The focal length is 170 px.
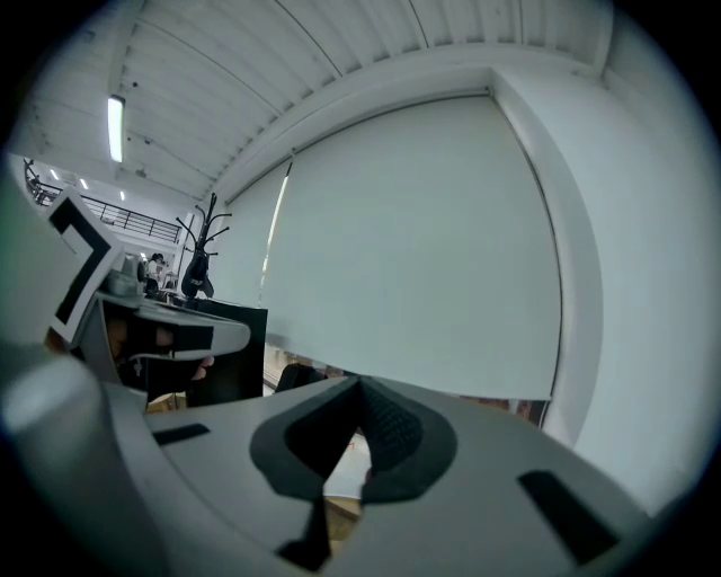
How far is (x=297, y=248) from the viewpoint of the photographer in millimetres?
1045

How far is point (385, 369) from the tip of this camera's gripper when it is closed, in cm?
63.4

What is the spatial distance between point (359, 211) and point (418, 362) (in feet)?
2.591

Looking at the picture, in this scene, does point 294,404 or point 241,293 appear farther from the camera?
point 241,293

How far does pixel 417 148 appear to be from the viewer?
0.788 meters

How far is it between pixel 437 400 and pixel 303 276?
38.77 inches

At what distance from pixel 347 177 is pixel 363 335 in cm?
95.8

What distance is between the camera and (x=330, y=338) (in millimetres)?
811

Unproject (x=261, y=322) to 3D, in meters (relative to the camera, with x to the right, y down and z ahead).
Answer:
(-0.487, 0.166, 0.754)

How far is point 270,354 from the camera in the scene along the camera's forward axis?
4.693 feet

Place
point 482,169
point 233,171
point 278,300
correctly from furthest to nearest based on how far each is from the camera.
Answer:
point 233,171, point 278,300, point 482,169

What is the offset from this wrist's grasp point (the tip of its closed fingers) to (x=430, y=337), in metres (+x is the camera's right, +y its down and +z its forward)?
(0.273, 0.133, 0.505)

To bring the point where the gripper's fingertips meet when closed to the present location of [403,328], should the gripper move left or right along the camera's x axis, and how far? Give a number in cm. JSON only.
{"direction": "right", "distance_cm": 17.8}

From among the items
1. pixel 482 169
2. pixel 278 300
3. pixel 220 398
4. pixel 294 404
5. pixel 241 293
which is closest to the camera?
pixel 294 404

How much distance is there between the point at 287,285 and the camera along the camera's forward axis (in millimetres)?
1026

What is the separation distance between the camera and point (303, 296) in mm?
942

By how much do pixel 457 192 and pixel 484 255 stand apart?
32.5 centimetres

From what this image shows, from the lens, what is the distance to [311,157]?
4.080 feet

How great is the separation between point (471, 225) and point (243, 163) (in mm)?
2488

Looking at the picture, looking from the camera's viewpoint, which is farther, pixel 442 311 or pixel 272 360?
pixel 272 360

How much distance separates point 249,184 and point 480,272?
2.703 meters

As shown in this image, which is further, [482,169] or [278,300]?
[278,300]

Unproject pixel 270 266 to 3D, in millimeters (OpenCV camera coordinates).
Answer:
(-667, -166, 1157)

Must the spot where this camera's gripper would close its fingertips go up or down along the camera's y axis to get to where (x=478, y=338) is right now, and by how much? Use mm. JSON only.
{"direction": "down", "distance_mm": 127}

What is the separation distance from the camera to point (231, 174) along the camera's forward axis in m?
1.701

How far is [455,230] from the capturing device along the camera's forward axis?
63.6 cm

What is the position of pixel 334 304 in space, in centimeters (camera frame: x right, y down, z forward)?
(-13.7, 7.9, 83.6)
